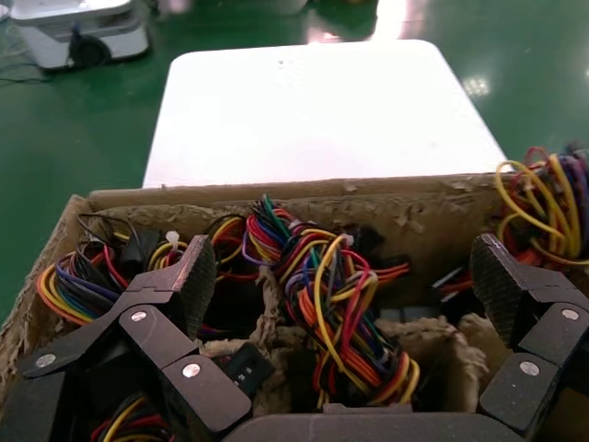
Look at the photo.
What depth does the camera see pixel (259, 253) at in cm? Just the number. 20.7
depth of pixel (143, 251)
Report lengths in cm. Just the number. 20.7
distance camera pixel (491, 175)
Report lengths in cm. Just the number. 22.5
How far does pixel (56, 86) lie from the point of view of this shot in cm? Just the number. 210.0
I'm wondering how far pixel (259, 253) is from pixel (371, 21). Report lengths in cm. Just the number. 250.7
How far off is pixel (394, 212) from whoever took this picture in cm? Just the number. 23.1
